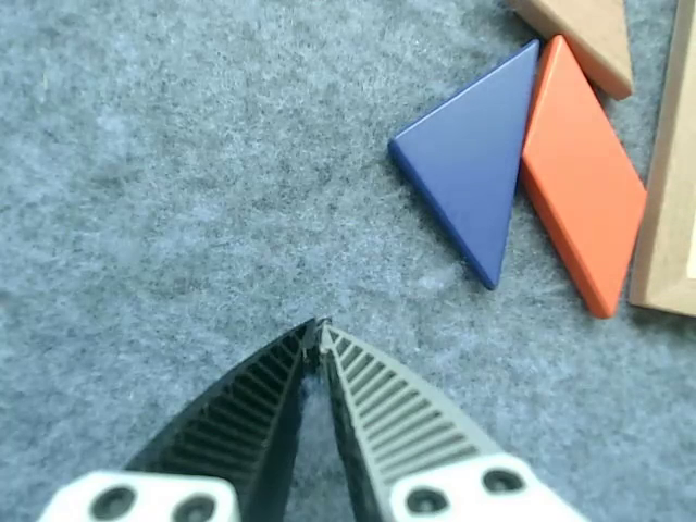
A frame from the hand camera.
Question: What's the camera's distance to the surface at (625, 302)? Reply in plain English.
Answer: In this image, the depth of the surface at (625, 302) is roughly 13.5 cm.

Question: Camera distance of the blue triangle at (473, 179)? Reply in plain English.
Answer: The camera's distance to the blue triangle at (473, 179) comes out to 12.4 cm.

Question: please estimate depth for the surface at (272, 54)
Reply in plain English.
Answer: From the lens, the surface at (272, 54) is about 13.2 cm away.

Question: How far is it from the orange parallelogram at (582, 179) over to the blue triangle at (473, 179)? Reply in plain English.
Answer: The vector from the orange parallelogram at (582, 179) to the blue triangle at (473, 179) has a length of 2.9 cm.

